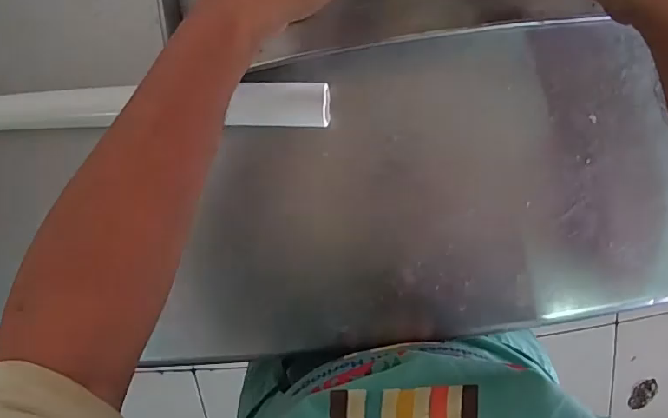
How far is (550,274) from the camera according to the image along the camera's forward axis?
41.3 cm

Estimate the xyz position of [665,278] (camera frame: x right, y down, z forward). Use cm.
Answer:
(29.7, 6.0, 40.9)

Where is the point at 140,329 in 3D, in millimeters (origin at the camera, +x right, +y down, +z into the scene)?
(-107, 66, 276)

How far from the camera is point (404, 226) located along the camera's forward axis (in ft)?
1.370

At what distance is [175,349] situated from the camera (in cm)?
45.6

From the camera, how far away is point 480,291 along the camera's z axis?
1.375ft

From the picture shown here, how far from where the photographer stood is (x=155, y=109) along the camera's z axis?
242mm

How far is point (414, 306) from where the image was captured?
1.412 feet

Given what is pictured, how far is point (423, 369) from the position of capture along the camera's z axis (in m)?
0.313

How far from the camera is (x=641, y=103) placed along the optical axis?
1.237ft

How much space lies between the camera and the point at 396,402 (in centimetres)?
31.2

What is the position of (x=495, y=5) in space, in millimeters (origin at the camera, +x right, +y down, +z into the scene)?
(137, -174, 419)
